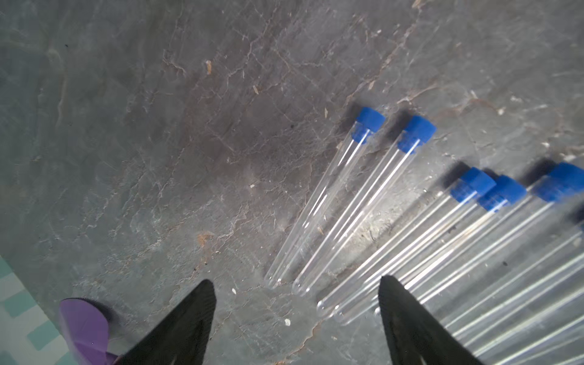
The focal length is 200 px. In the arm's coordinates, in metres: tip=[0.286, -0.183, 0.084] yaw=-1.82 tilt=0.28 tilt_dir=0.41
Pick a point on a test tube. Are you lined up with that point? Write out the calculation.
Test tube: at (370, 120)
Spot straight below the gripper: (310, 219)
Error right in the image ≈ 0.038 m
Error up in the image ≈ 0.073 m
Image right, in the arm's axes = (cos(yaw), sin(yaw)) = (cos(-1.82), sin(-1.82)) = (-0.247, -0.969)
Image up, in the arm's axes = (-sin(yaw), cos(yaw)) = (0.969, -0.247)
Move = error right * image right + error up * image up = 0.038 * (-0.247, -0.969) + 0.073 * (0.969, -0.247) = (0.061, -0.055) m
New position = tip + move = (0.286, -0.183) + (0.061, -0.055) = (0.347, -0.238) m
Distance to move = sqrt(0.061^2 + (-0.055)^2) = 0.082 m
Lined up (within 0.02 m)? 0.082 >= 0.02, so no
